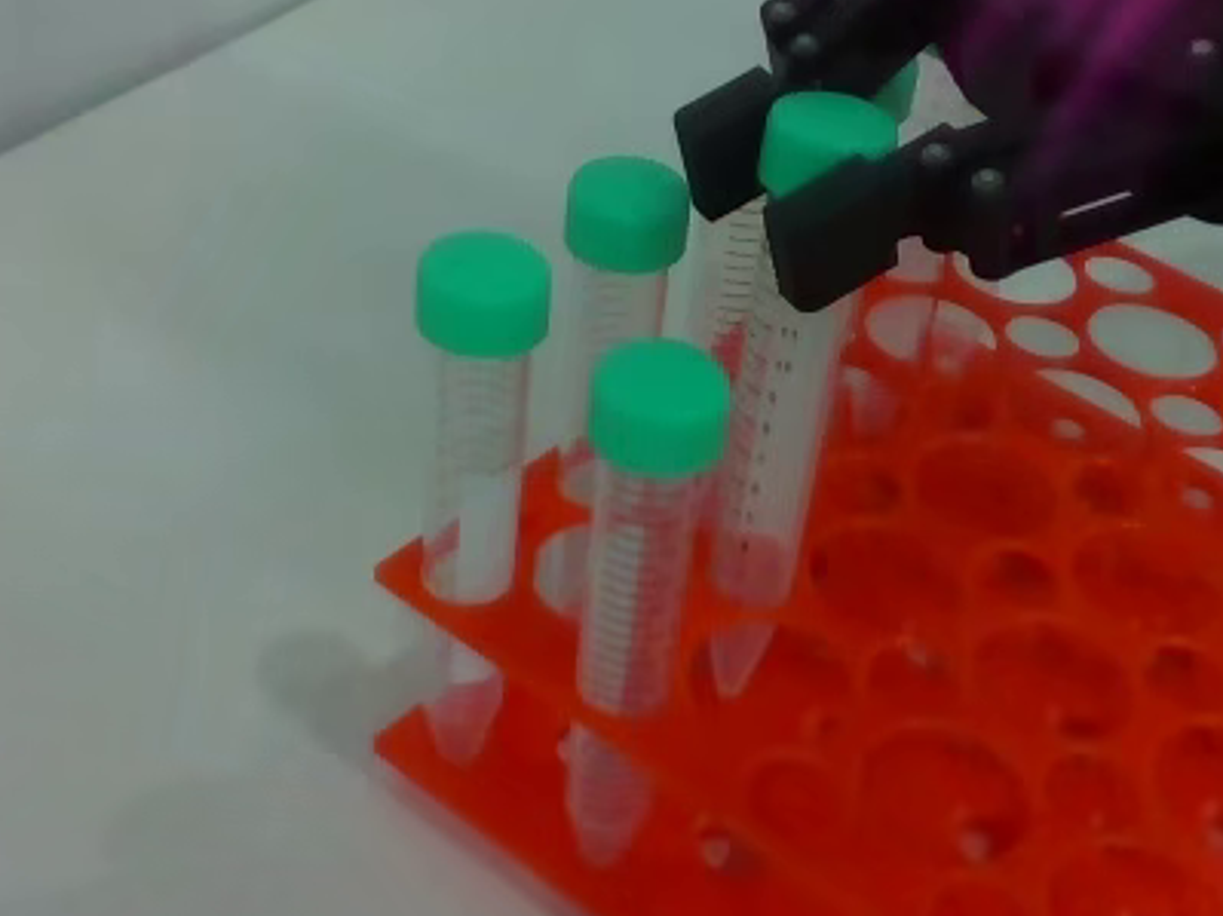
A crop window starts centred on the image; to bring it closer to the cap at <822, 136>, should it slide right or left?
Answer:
right
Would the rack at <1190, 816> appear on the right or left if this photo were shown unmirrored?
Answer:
right
